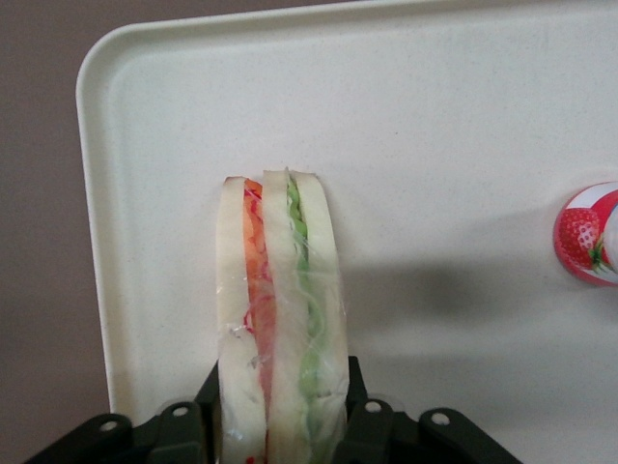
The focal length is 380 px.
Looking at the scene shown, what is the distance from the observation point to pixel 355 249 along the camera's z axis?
190 millimetres

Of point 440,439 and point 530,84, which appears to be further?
point 530,84

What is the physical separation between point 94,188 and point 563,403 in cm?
26.2

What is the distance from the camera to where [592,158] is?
181 millimetres

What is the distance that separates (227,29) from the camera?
18.3 centimetres

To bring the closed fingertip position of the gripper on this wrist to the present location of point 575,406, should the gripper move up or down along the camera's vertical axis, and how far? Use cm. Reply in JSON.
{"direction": "down", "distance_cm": 3.4}

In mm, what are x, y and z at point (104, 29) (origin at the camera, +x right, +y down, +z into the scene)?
(-107, -108, 193)

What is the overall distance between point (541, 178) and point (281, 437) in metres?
0.168

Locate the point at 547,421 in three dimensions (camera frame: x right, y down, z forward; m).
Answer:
(0.121, 0.095, 0.192)

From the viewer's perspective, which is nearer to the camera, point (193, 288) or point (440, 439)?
point (440, 439)

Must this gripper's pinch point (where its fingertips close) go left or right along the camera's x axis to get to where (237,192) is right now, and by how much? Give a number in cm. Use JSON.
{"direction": "left", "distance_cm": 1.8}

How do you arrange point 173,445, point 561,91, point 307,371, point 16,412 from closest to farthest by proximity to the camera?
point 173,445 < point 307,371 < point 561,91 < point 16,412

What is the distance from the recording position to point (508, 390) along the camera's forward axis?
0.629ft

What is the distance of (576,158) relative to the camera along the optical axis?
0.182 meters

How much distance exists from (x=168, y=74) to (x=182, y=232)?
80 millimetres

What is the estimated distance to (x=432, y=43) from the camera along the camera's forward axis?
0.182 m

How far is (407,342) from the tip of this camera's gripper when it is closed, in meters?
0.068

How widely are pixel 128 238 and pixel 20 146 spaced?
0.254ft

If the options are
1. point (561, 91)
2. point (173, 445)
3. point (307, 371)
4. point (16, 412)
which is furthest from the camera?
point (16, 412)

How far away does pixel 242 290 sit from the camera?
128 mm

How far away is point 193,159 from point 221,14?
2.94 inches

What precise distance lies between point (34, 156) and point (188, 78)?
0.094 metres

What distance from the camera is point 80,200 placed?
0.653 feet

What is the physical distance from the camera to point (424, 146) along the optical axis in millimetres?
185

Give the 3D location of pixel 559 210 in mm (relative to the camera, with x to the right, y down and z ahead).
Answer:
(122, -14, 184)

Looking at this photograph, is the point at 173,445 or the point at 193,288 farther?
the point at 193,288

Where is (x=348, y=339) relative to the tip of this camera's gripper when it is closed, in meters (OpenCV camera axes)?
(0.031, 0.000, 0.030)
